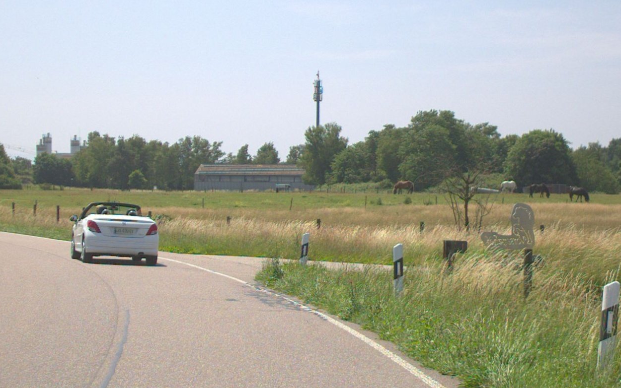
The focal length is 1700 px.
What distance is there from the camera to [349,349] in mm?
19558

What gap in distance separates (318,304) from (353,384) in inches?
469

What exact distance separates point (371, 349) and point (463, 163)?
28.2 m

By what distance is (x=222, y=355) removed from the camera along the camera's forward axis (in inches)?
716

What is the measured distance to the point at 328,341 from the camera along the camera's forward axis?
20.8 metres

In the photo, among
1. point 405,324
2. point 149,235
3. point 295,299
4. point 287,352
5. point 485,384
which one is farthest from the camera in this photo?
point 149,235

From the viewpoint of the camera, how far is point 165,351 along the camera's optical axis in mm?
18581

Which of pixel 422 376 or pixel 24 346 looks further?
pixel 24 346

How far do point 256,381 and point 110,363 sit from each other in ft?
7.12

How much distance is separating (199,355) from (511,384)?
196 inches

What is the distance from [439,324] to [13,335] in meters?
5.35

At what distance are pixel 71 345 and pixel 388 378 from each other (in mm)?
4638

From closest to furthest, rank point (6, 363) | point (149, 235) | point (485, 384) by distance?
1. point (485, 384)
2. point (6, 363)
3. point (149, 235)

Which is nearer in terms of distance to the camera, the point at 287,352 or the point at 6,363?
the point at 6,363

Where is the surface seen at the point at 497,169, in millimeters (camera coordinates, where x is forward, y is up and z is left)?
(47416, 674, -5189)

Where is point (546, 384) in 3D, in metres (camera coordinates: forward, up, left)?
(13.66, -1.52, -1.90)

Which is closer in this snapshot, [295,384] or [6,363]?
[295,384]

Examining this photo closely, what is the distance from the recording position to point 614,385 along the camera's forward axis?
12.6 metres

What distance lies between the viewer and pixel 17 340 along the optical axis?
20415mm

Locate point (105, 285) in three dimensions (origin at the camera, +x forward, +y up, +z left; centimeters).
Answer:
(3307, -177, 398)

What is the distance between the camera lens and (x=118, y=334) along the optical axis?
2095 cm

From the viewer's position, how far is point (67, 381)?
15.6m

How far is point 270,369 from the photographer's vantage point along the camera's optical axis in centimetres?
1684
